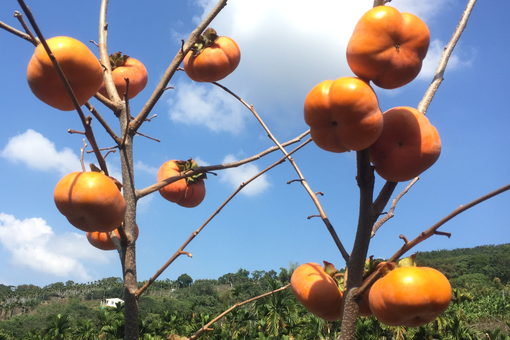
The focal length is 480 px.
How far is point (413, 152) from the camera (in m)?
0.45
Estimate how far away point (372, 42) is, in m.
0.45
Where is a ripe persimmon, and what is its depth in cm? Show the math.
Pixel: (388, 47)
Edges: (354, 73), (422, 21)
Apparent size = √((422 − 354)² + (73 − 21)²) = 86 px
True size ≈ 8.2 cm
Distance = focal length × true size / apparent size = 480 × 8.2 / 86 = 45.8 cm
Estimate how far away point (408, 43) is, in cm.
46.6
